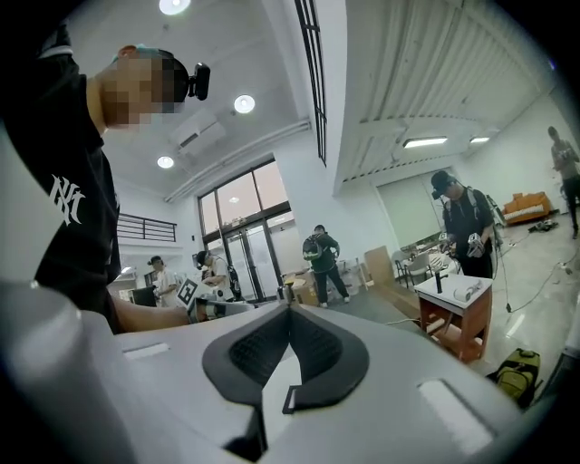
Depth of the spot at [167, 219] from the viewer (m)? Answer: Looks like 4.23m.
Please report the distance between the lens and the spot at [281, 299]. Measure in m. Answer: Maybe 2.81m.
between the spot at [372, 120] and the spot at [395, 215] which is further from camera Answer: Farther: the spot at [395, 215]
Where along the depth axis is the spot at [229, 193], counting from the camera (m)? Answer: 4.59m.
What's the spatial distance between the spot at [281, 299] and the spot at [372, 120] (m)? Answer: Roughly 3.63m in a straight line.
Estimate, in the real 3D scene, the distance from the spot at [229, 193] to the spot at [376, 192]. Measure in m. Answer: 4.69m or so.
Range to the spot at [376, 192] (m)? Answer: I'd say 3.19m.
